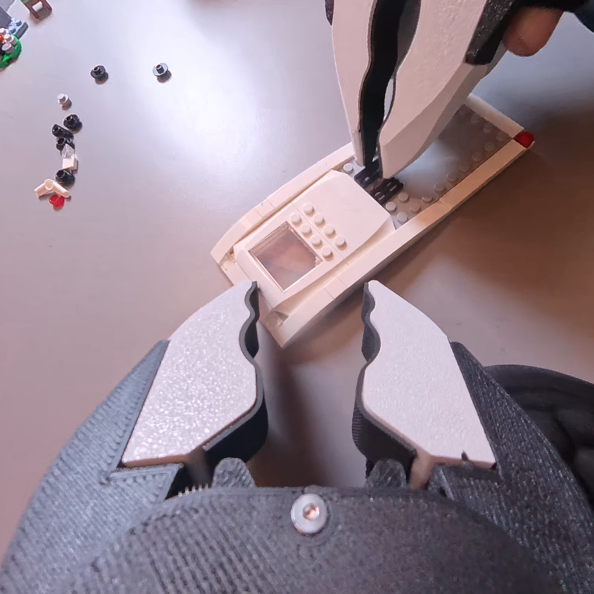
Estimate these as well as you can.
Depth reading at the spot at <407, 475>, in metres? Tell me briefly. The spot at <407, 475> sits about 0.065 m away.
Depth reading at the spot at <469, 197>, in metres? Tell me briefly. Roughly 0.151 m.
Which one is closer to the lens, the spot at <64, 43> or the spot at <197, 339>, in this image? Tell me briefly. The spot at <197, 339> is nearer.
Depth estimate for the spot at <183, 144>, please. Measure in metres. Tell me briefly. That's 0.199 m.
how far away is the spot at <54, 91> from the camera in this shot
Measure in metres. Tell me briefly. Maybe 0.237 m.
